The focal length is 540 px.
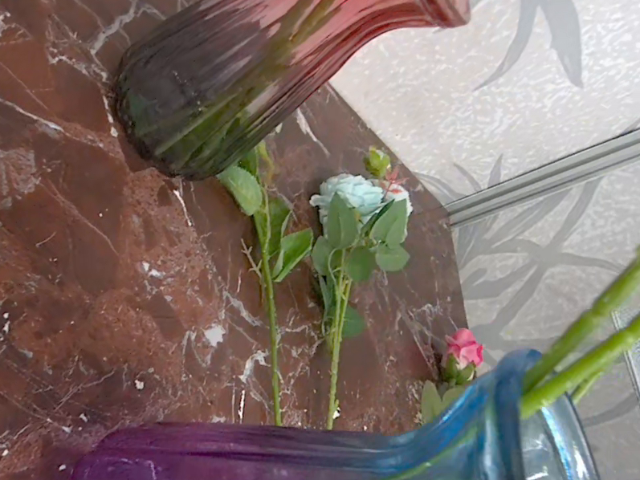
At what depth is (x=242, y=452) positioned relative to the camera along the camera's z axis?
0.208 m

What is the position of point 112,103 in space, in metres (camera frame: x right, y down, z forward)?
(-0.147, -0.089, 0.367)

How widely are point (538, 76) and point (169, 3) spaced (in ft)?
1.785

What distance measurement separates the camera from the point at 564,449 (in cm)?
20.7

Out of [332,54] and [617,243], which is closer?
[332,54]

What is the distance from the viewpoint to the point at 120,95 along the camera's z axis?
1.175ft

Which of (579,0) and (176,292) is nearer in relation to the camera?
(176,292)

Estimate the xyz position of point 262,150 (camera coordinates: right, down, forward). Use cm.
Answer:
(-5.5, -7.6, 49.8)

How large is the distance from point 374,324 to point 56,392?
0.395 m

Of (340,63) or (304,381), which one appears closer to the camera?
(340,63)

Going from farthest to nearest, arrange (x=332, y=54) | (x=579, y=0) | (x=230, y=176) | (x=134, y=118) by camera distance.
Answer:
(x=579, y=0) > (x=230, y=176) > (x=134, y=118) > (x=332, y=54)

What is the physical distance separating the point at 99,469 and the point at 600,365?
20.4 cm

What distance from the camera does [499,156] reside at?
932 mm

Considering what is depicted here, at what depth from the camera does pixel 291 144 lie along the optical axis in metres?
0.572

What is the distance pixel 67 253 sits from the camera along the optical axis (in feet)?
0.978

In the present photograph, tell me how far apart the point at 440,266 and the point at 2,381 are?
2.277 feet

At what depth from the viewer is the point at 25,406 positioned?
9.85 inches

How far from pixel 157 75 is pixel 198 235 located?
11.4 cm

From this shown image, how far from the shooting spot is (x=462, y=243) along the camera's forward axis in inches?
40.28

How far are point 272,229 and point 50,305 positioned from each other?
218mm

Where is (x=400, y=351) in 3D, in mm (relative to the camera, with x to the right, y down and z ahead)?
(90, 123, 643)

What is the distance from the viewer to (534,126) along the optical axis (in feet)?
2.888

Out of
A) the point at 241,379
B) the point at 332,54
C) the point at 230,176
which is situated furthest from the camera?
the point at 230,176
